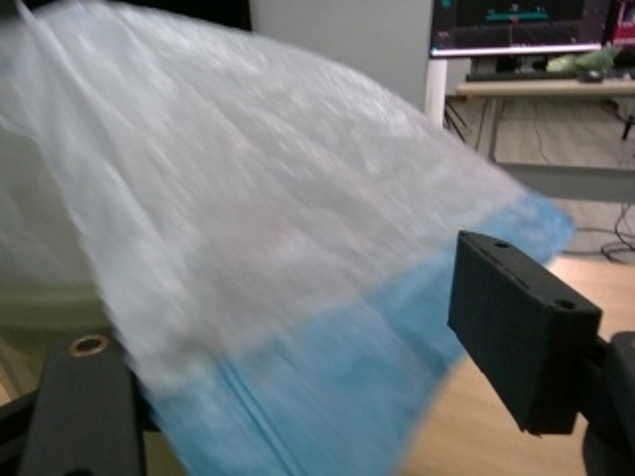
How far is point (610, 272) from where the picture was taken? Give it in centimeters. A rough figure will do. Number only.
51
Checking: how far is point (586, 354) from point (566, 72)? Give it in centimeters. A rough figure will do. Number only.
180
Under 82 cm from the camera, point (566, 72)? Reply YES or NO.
NO
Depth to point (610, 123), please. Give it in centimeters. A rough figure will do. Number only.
428
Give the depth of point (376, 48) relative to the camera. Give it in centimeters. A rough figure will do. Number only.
171
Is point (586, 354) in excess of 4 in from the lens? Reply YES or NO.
NO
